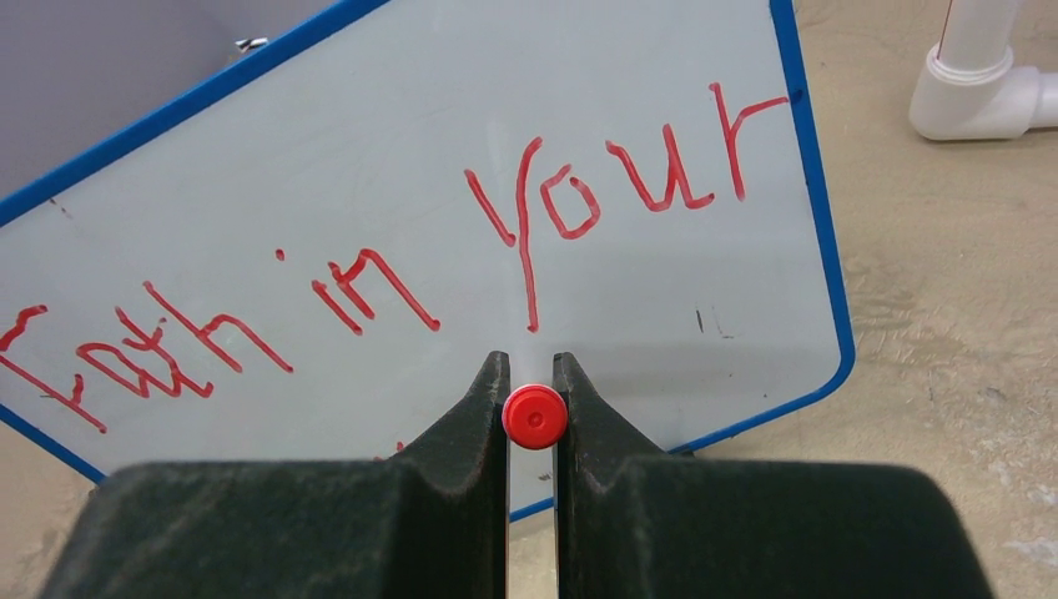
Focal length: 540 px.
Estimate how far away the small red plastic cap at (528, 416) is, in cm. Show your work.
Physical size: about 1.1 cm
Edges: (502, 416), (567, 416)
Apparent size = 567 - 502 = 65 px
Distance from the camera = focal length * physical size / apparent size = 540 * 1.1 / 65 = 9.1 cm
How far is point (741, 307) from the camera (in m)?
0.203
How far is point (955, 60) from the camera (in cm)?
24.4
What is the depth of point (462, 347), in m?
0.202
